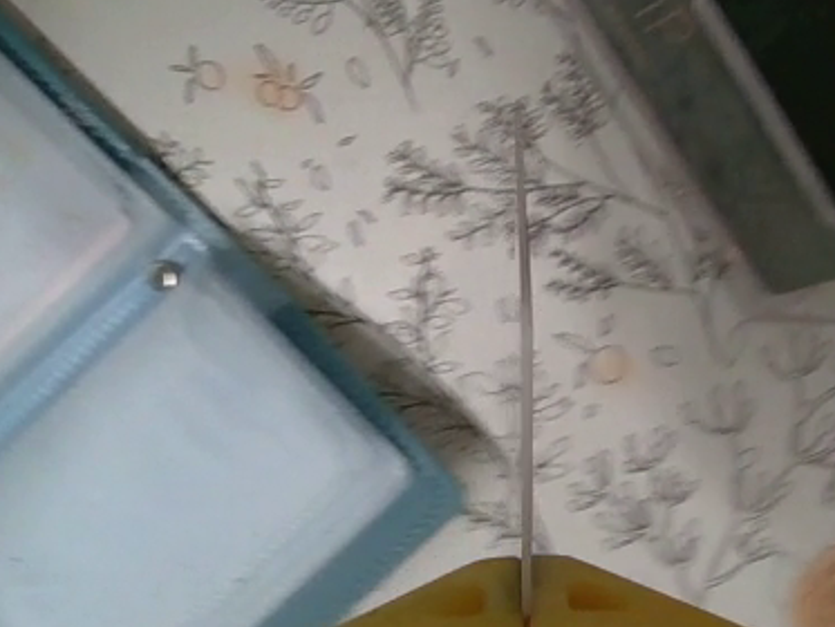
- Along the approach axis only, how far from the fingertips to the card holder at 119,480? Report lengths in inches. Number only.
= 3.0
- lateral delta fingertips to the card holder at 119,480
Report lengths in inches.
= left 3.2
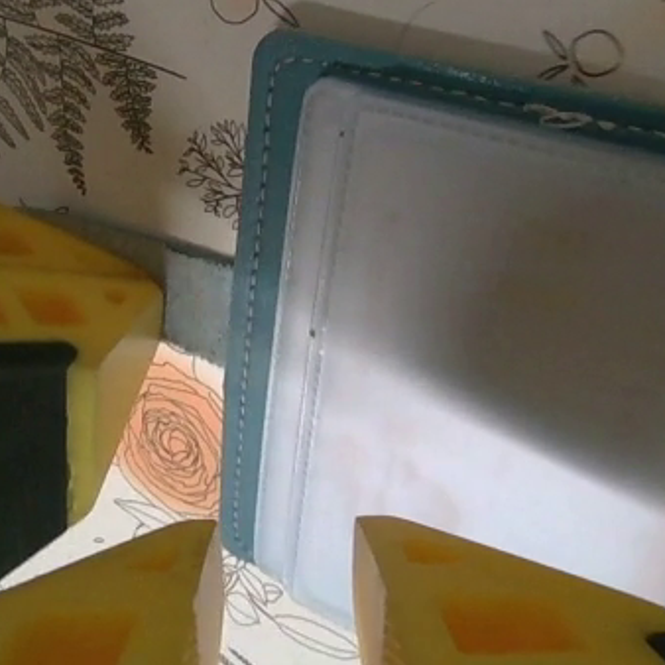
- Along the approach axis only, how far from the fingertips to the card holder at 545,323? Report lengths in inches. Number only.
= 0.7
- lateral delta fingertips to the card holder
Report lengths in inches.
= right 1.3
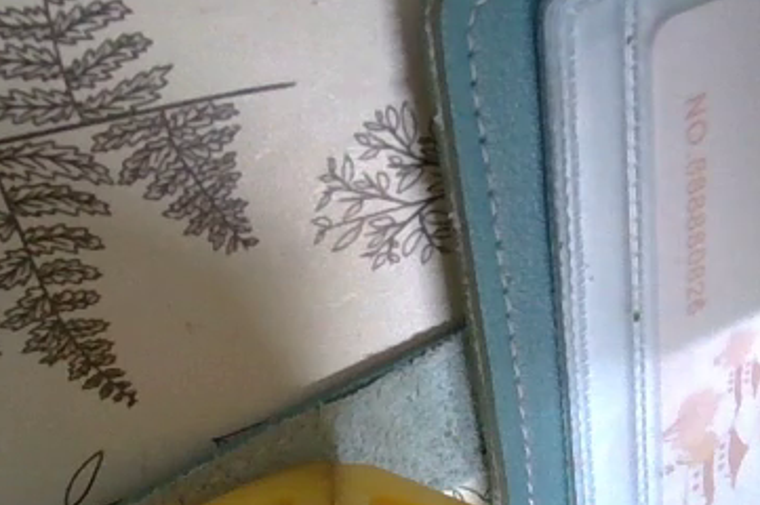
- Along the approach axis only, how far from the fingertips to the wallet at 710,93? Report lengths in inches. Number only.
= 0.5
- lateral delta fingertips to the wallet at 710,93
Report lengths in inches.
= right 1.6
